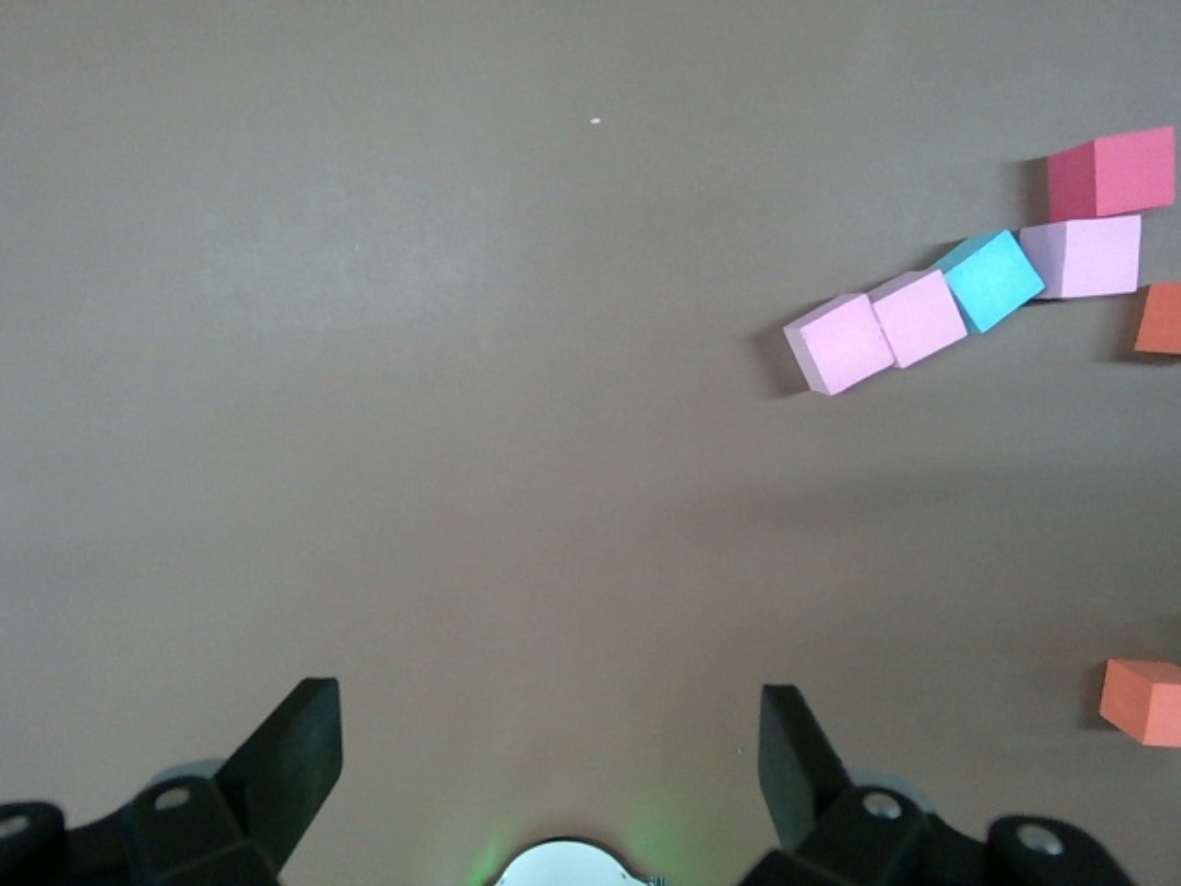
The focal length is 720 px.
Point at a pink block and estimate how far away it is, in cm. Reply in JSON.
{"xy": [916, 309], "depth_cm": 57.6}
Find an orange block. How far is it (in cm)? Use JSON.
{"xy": [1141, 691], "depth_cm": 64.0}
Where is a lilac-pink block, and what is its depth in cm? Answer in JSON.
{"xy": [838, 340], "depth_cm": 58.3}
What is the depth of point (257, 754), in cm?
11.8
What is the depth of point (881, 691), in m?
0.706
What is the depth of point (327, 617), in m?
0.696
